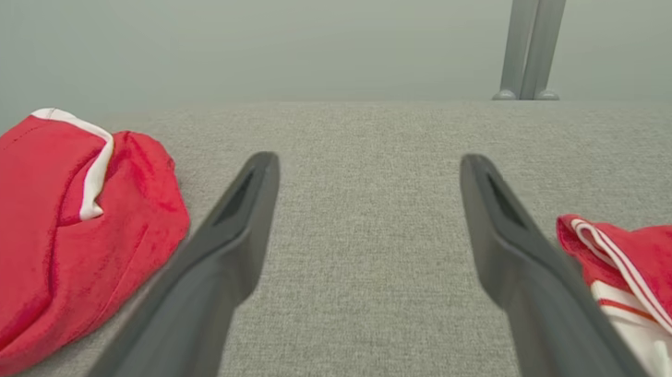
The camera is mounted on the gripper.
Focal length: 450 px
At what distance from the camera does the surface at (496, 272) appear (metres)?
0.084 metres.

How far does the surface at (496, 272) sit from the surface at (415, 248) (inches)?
6.9 inches.

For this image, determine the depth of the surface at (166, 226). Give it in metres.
0.271 metres.

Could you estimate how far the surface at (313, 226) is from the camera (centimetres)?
28.0 centimetres.

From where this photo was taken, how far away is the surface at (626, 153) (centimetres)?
32.3 centimetres.

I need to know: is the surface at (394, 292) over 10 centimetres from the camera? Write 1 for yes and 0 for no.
1

